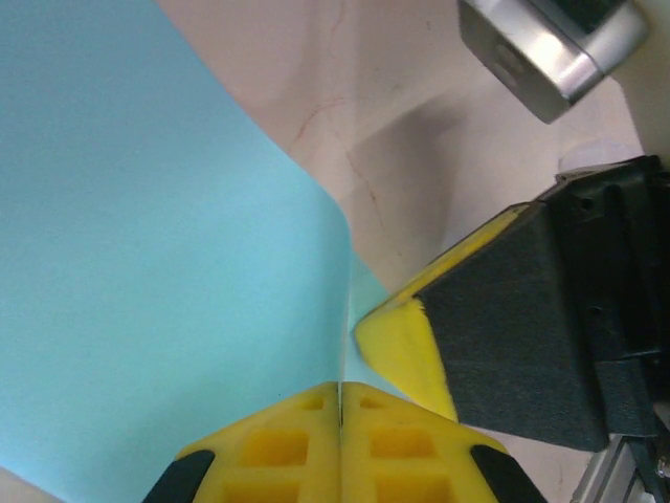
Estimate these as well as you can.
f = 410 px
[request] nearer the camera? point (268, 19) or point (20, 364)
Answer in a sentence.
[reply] Point (20, 364) sits closer.
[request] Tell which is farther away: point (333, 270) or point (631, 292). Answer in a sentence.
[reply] Point (333, 270) is deeper.
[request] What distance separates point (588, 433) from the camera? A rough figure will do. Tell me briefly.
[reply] Maybe 92 mm.
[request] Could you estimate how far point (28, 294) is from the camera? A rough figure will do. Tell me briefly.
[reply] 89 mm, roughly.
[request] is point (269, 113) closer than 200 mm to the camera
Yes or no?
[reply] yes
